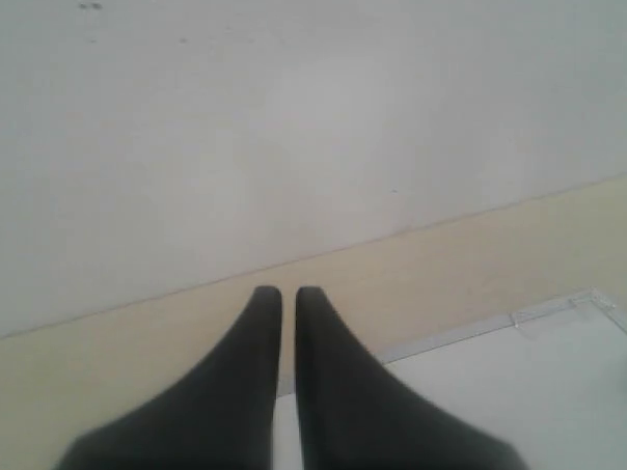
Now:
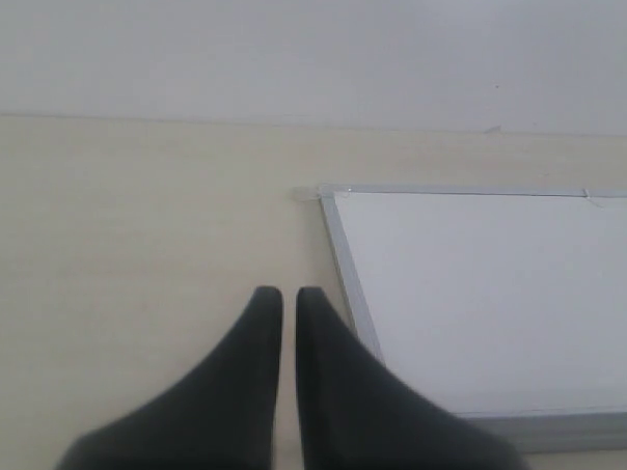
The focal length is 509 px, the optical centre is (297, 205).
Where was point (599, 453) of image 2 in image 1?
out of view
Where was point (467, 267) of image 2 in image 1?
out of view
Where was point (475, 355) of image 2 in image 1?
out of view
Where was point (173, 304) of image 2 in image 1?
out of view
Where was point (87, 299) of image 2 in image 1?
out of view
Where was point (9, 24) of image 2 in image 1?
out of view
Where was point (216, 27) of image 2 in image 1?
[72, 242]
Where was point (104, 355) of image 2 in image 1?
out of view
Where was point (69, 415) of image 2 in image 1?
out of view
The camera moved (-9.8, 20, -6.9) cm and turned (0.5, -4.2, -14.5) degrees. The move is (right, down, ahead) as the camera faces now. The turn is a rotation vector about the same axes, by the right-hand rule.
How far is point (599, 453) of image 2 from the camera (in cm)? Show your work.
Match in image 1: out of view, so can't triangulate
Depth ≈ 30.9 cm
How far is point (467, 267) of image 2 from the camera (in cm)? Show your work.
Match in image 1: out of view, so can't triangulate
Depth ≈ 45.1 cm
